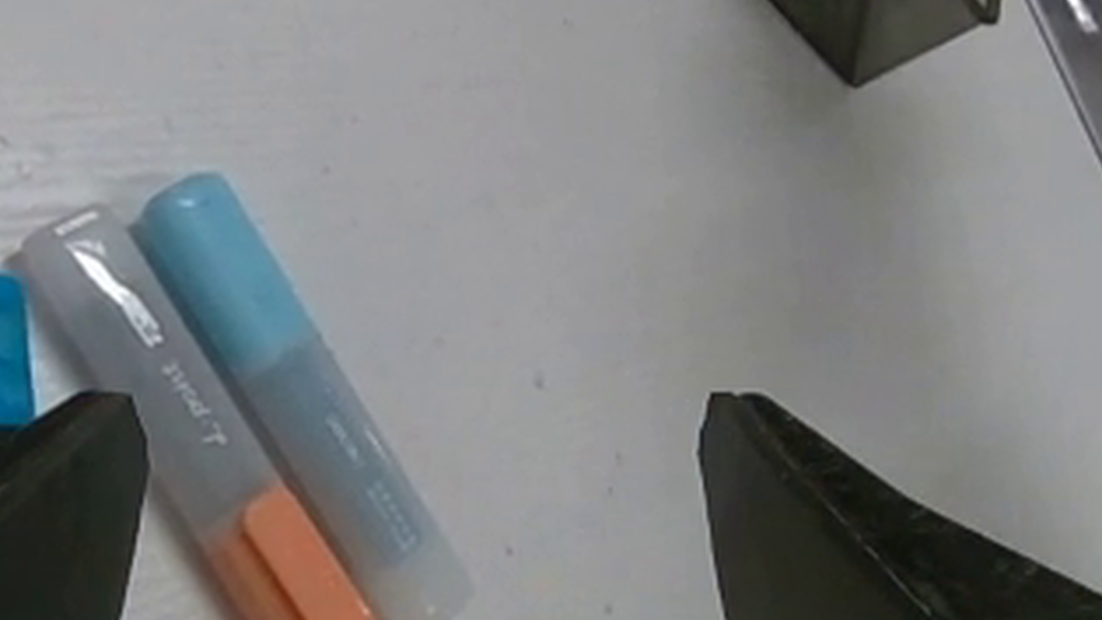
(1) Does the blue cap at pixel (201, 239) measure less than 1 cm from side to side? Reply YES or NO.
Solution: NO
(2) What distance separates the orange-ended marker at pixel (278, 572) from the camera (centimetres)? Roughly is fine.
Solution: roughly 29 cm
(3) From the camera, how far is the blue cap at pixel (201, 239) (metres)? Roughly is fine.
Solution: roughly 0.31 m
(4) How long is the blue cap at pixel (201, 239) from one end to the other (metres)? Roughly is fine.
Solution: roughly 0.05 m
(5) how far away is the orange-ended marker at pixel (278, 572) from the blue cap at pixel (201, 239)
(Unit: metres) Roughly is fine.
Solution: roughly 0.08 m
